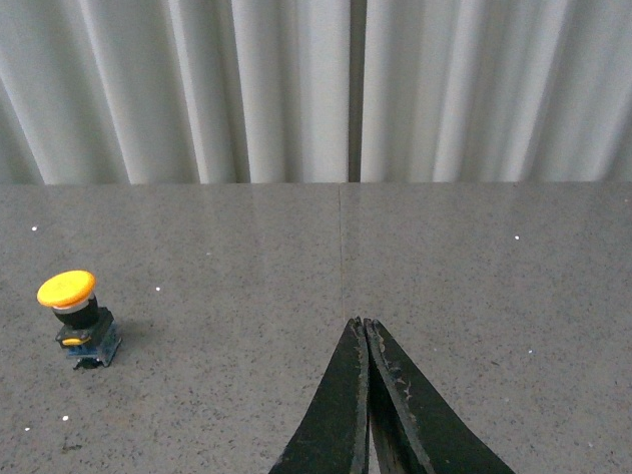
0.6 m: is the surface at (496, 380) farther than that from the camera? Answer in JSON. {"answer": false}
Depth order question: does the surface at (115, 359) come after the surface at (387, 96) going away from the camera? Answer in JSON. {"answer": false}
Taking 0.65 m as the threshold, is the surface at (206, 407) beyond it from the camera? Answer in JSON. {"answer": false}
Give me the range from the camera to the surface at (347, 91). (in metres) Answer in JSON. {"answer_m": 0.588}
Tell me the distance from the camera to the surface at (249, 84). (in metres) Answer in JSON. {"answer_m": 0.576}
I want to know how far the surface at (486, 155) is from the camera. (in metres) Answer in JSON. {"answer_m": 0.657}
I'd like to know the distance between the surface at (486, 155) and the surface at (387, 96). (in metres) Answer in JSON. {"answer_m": 0.203}
